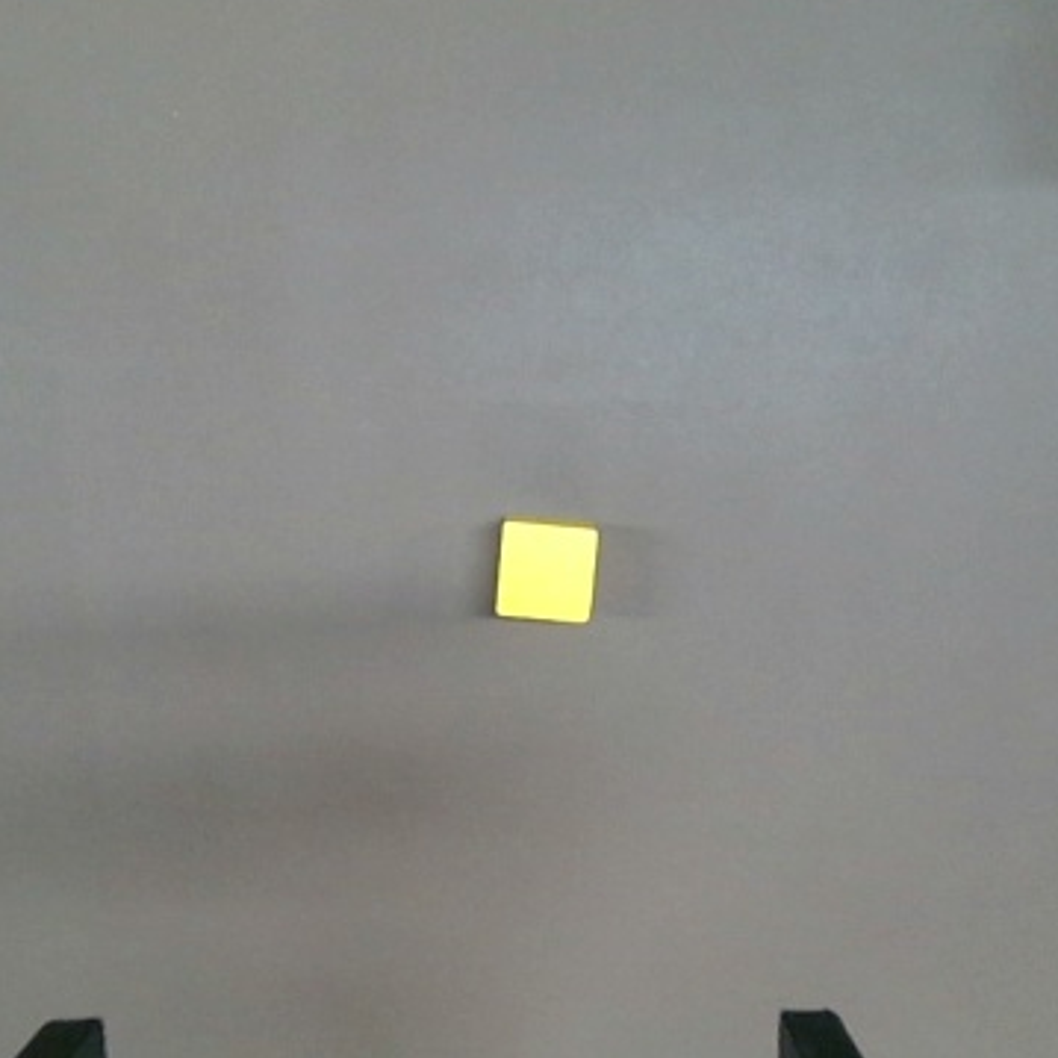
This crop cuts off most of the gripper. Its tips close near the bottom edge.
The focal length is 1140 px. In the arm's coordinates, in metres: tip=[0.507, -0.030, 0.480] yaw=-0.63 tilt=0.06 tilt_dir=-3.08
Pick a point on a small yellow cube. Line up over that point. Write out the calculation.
Small yellow cube: pixel (549, 558)
Where the gripper would land: (530, 606)
Gap right in the picture ≈ 0.010 m
Gap up in the picture ≈ 0.025 m
Picture right, in the arm's axes = (cos(yaw), sin(yaw)) = (cos(-0.63), sin(-0.63)) = (0.808, -0.589)
Picture up, in the arm's axes = (-sin(yaw), cos(yaw)) = (0.589, 0.808)
Move = gap right × picture right + gap up × picture up = 0.010 × (0.808, -0.589) + 0.025 × (0.589, 0.808) = (0.023, 0.014) m
New position = tip + move = (0.507, -0.030) + (0.023, 0.014) = (0.530, -0.016) m
Length of the move = √(0.023² + 0.014²) = 0.027 m
Lined up before moving (within 0.02 m)? 0.027 ≥ 0.02, so no
